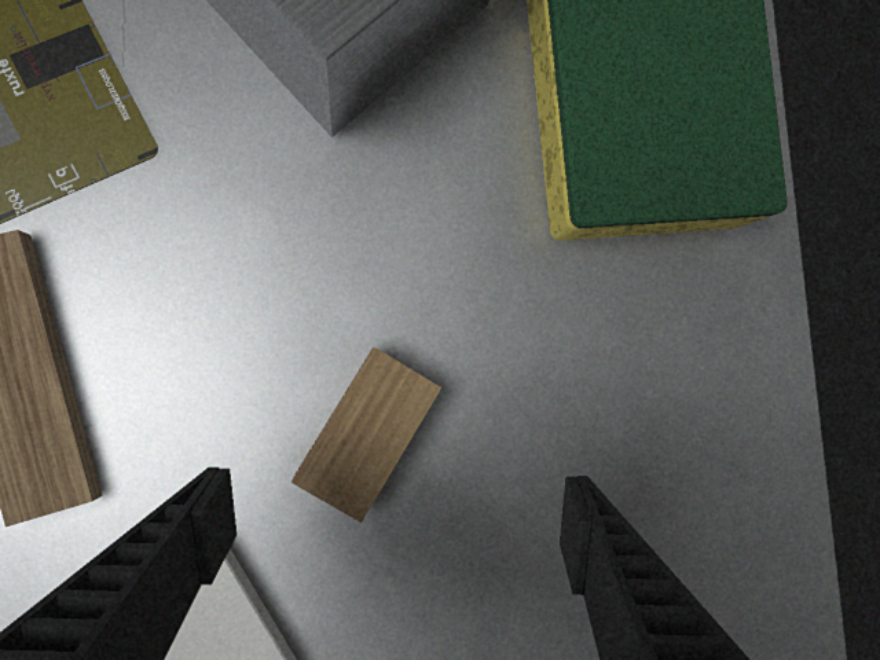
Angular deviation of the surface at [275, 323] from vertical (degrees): 90
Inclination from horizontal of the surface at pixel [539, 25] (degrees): 89
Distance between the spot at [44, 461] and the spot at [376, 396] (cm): 9.3
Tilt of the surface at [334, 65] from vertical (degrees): 0
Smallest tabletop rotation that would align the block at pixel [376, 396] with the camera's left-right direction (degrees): 59
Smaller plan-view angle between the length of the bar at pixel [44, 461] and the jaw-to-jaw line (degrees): 73
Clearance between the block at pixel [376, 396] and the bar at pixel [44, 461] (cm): 5.5
